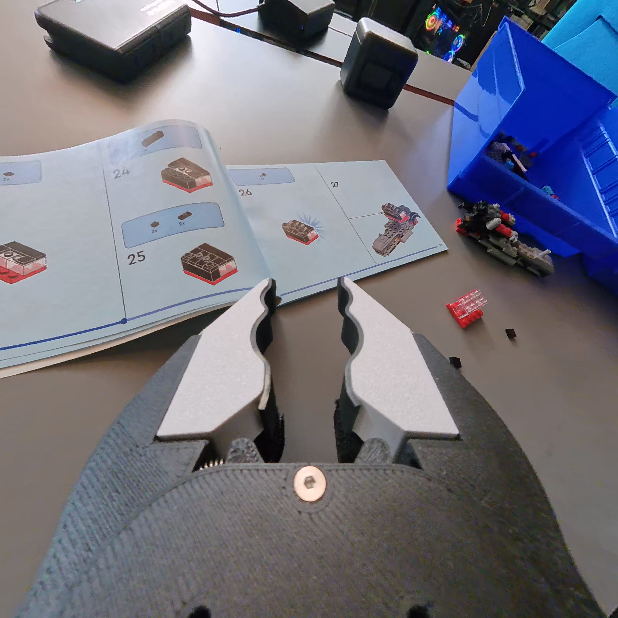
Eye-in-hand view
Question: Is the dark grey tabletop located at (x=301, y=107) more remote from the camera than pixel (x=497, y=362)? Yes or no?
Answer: Yes

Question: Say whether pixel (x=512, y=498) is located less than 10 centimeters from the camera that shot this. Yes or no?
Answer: Yes

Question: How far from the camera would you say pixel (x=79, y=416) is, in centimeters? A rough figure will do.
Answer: About 12 centimeters from the camera.

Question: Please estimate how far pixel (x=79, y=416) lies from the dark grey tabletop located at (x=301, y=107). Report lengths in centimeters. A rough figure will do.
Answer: I'd say 33 centimeters.

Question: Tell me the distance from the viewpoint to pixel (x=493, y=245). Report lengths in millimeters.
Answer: Maybe 278 millimeters.

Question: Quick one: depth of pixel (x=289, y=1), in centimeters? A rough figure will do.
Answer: Estimated at 33 centimeters.

